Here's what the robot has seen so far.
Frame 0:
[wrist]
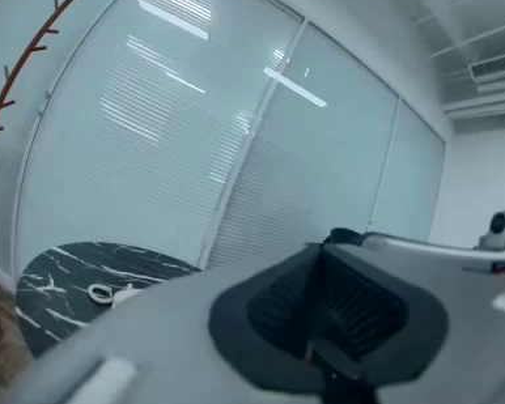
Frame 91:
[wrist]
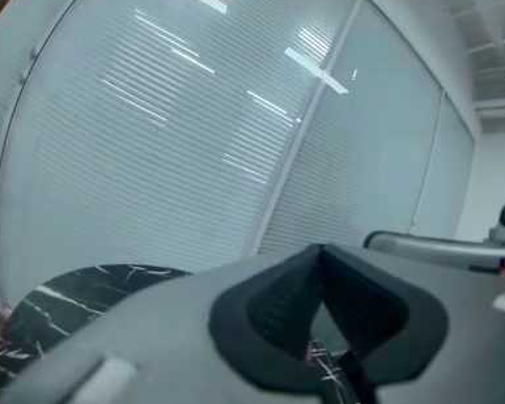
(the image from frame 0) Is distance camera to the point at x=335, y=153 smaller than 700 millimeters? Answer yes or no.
No
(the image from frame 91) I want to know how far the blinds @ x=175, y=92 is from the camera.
It's 667 millimeters away.
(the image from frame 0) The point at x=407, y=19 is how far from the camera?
About 1137 millimeters.
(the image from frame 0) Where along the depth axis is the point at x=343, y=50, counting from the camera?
Around 1110 millimeters.
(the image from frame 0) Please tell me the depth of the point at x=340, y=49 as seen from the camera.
About 1102 millimeters.
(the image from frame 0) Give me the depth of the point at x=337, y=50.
Somewhere near 1099 millimeters.
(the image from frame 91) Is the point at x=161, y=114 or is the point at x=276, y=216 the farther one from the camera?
The point at x=276, y=216, it's more distant.
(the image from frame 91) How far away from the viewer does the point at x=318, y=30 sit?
Depth: 688 millimeters.
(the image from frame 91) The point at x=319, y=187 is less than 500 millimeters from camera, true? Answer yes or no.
No
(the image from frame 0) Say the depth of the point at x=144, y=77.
Close to 920 millimeters.
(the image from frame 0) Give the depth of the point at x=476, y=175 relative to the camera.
It's 1397 millimeters away.
